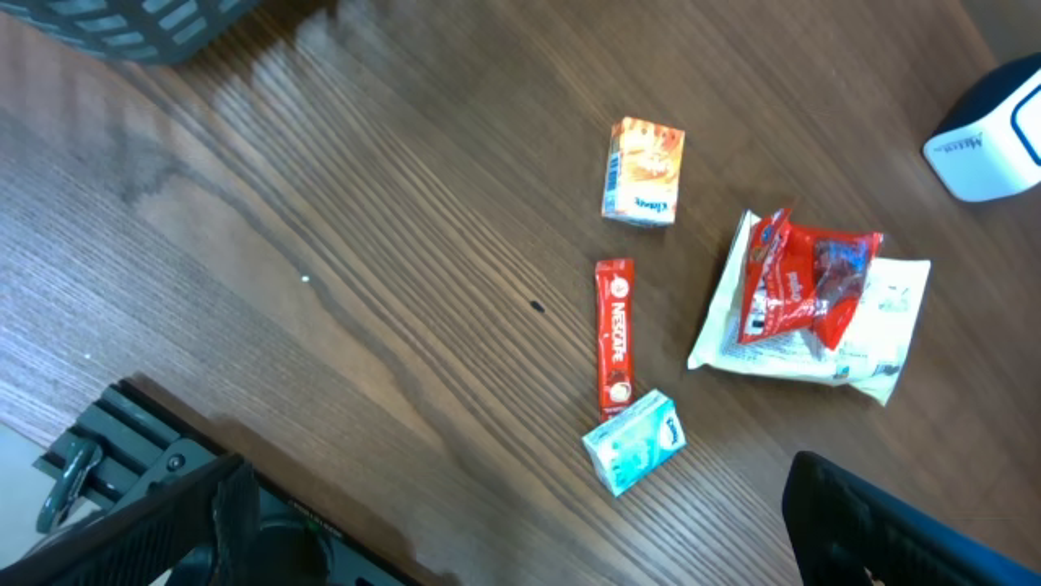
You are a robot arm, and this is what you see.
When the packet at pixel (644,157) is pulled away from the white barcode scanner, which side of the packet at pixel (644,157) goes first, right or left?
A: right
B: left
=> B: left
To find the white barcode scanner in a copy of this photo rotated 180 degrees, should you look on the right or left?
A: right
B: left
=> B: left
